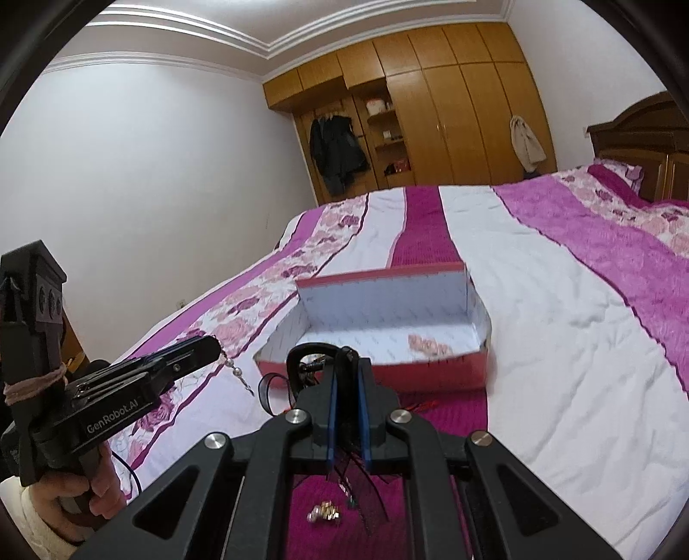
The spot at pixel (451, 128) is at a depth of 2.04 metres.
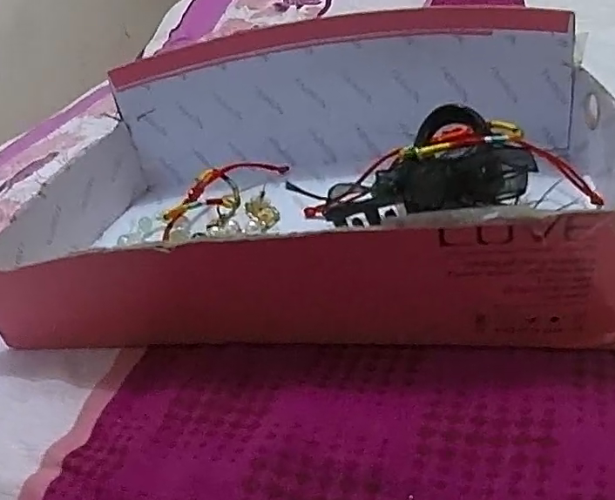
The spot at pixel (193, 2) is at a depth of 1.27 metres.
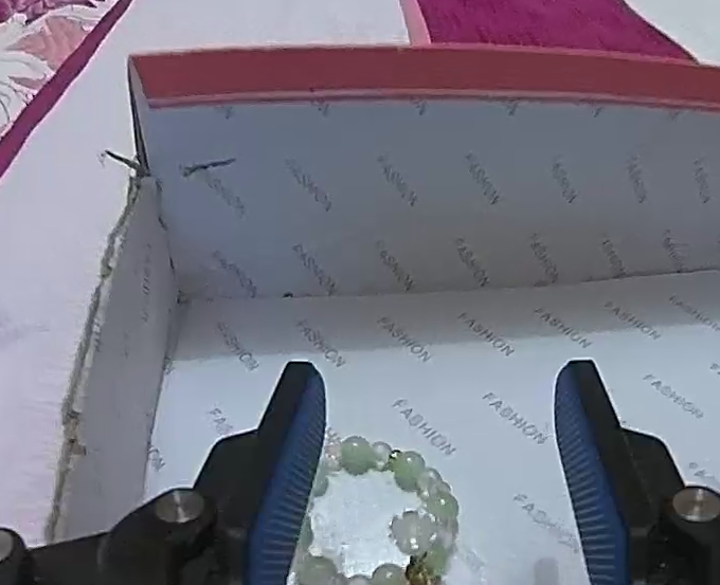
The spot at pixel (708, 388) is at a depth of 0.18 metres.
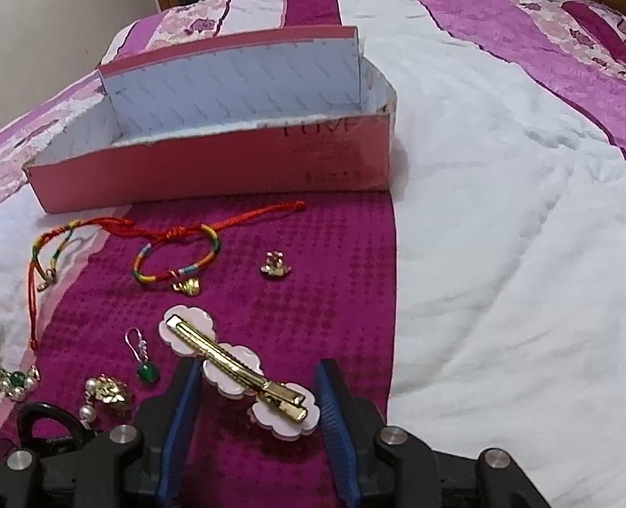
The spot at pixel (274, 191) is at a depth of 0.22 metres.
